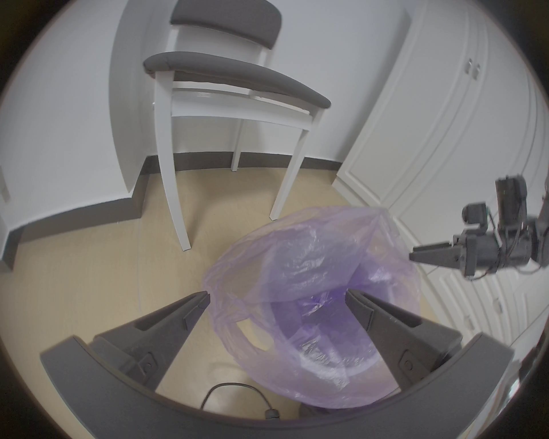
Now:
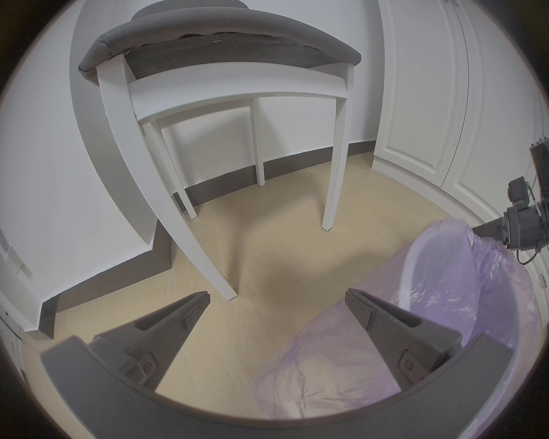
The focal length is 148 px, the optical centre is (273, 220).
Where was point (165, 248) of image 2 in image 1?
[139, 200]
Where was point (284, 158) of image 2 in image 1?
[260, 154]
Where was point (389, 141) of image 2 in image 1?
[352, 168]
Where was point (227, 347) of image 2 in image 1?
[174, 285]
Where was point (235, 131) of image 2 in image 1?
[226, 119]
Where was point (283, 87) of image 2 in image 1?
[262, 117]
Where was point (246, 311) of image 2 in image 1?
[195, 261]
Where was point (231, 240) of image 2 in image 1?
[195, 208]
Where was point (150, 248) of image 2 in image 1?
[130, 195]
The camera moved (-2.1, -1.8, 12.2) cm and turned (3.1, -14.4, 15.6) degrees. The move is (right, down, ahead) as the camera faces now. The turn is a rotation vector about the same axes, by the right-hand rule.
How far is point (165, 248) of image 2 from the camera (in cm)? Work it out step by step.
In image 1: (139, 200)
Lens distortion: too large to triangulate
Depth ≈ 39.1 cm
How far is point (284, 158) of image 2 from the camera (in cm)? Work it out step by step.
In image 1: (260, 154)
Lens distortion: small
With the camera's turn undone = (260, 154) rotated by (-3.1, 14.4, -15.6) degrees = (281, 164)
Shift in y = 164 − 158 = 6 px, too small to triangulate
Depth ≈ 69.1 cm
